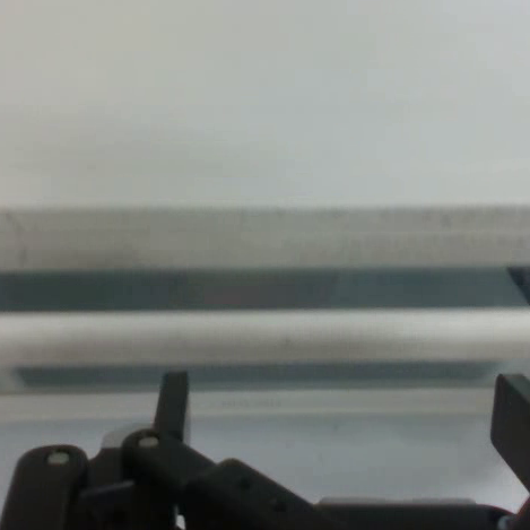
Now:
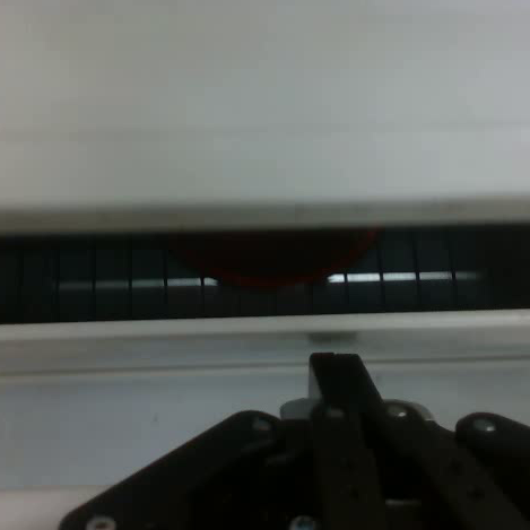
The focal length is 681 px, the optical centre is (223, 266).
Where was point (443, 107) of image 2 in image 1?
[339, 157]
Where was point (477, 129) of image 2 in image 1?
[359, 169]
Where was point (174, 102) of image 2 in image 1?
[174, 151]
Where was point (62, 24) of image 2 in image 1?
[107, 106]
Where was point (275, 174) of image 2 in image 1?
[235, 192]
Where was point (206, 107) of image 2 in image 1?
[194, 154]
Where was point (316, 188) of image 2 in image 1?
[261, 200]
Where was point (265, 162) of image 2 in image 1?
[229, 185]
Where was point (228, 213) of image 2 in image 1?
[206, 215]
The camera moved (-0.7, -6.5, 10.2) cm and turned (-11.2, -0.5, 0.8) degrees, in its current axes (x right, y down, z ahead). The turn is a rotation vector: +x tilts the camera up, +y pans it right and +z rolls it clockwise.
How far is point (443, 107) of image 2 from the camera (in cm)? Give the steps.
Match in image 1: (339, 157)
Lens distortion: small
With the camera's turn undone = (339, 157) rotated by (11.2, 0.5, -0.8) degrees = (349, 12)
Parallax in y = 12 - 107 = -95 px
Pixels from centre = 12 - 266 = -254 px
Depth = (focal length * move down - pixels from centre * move ahead) / parallax = (681 * (-6.5) - (-254) * 10.2) / (-95) = (-4426.5 - (-2590.8)) / (-95) = -1835.7 / (-95) = 19.3 cm
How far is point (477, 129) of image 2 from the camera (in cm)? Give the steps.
Match in image 1: (359, 169)
Lens distortion: small
With the camera's turn undone = (359, 169) rotated by (11.2, 0.5, -0.8) degrees = (370, 25)
Parallax in x = 370 - 477 = -107 px
Pixels from centre = 370 - 223 = 147 px
Depth = (focal length * move right - pixels from centre * move ahead) / parallax = (681 * (-0.7) - 147 * 10.2) / (-107) = (-476.7 - 1499.4) / (-107) = -1976.1 / (-107) = 18.5 cm
